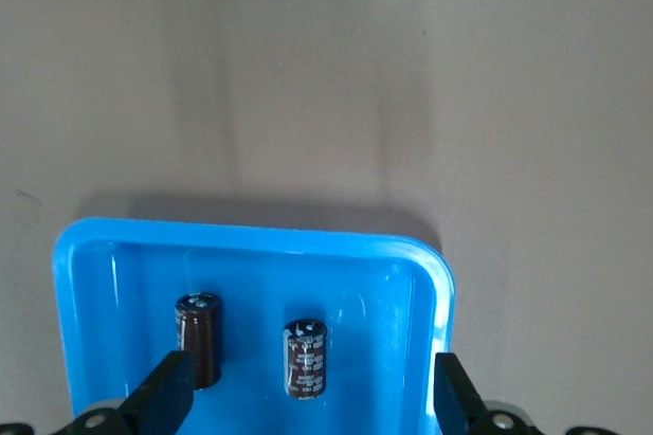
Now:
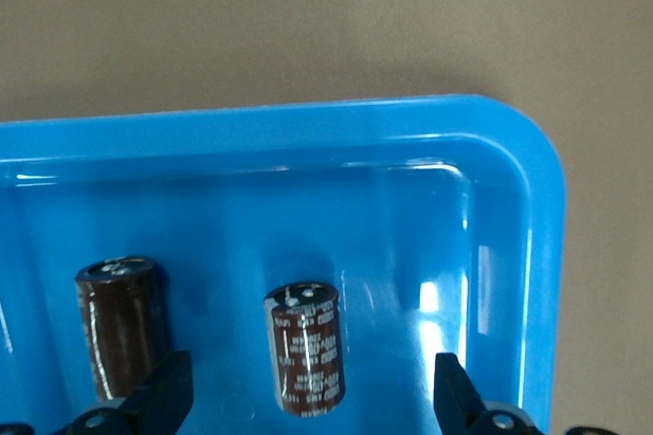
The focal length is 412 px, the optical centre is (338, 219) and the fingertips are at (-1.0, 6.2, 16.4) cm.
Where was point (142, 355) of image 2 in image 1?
[208, 356]
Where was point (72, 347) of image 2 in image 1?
[160, 344]
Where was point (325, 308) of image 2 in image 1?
[318, 339]
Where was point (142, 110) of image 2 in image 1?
[221, 222]
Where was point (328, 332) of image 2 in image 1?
[318, 353]
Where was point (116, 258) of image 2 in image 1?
[195, 294]
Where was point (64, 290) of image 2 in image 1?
[159, 307]
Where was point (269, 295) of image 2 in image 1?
[286, 327]
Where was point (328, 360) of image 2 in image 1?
[317, 369]
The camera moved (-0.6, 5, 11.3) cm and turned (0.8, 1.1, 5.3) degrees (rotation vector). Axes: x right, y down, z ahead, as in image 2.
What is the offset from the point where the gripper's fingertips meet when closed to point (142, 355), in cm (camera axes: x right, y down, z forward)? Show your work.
Same point in image 1: (208, 356)
Lens distortion: small
With the camera's turn undone = (208, 356) rotated by (-0.8, -1.1, -5.3) degrees = (212, 375)
Parallax in x = 212 − 142 = 70 px
Pixels from centre = 212 − 338 = -126 px
Depth = (focal length × move right − pixels from centre × move ahead) ÷ parallax = (412 × (-0.6) − (-126) × 11.3) ÷ 70 = (-247.2 − (-1423.8)) ÷ 70 = 1176.6 ÷ 70 = 16.8 cm
Right of the camera ≈ -8.1 cm
Down from the camera ≈ 5.6 cm
From the fingertips = (right, down, depth) − fingertips = (-8.1, 5.6, 16.8) − (-1.0, 6.2, 16.4) = (-7.1, -0.6, 0.4) cm
Is that point where the fingertips would close? no
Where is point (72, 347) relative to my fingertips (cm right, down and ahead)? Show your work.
Same point in image 1: (160, 344)
Lens distortion: small
With the camera's turn undone = (160, 344) rotated by (-0.8, -1.1, -5.3) degrees = (162, 368)
Parallax in x = 162 − 72 = 90 px
Pixels from centre = 162 − 338 = -176 px
Depth = (focal length × move right − pixels from centre × move ahead) ÷ parallax = (412 × (-0.6) − (-176) × 11.3) ÷ 90 = (-247.2 − (-1988.8)) ÷ 90 = 1741.6 ÷ 90 = 19.4 cm
Right of the camera ≈ -12.7 cm
Down from the camera ≈ 6.1 cm
From the fingertips = (right, down, depth) − fingertips = (-12.7, 6.1, 19.4) − (-1.0, 6.2, 16.4) = (-11.7, -0.1, 3.0) cm
Is that point where the fingertips would close? no
